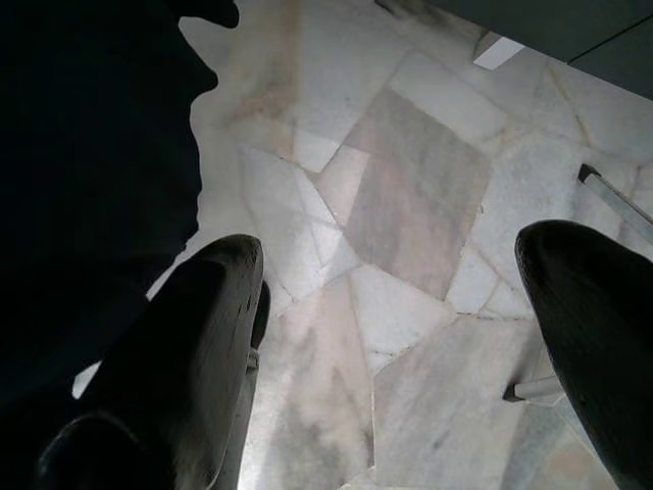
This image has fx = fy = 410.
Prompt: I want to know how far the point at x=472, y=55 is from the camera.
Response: 661 mm.

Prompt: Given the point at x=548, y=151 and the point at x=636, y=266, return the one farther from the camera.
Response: The point at x=548, y=151.

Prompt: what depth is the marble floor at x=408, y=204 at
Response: 664 mm.

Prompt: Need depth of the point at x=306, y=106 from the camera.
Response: 629 mm.

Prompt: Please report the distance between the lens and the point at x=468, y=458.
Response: 710 mm.

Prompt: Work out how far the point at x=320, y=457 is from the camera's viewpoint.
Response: 667 mm.

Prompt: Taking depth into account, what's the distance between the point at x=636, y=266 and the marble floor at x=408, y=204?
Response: 604 mm.

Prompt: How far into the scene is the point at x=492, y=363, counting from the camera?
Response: 696 mm.

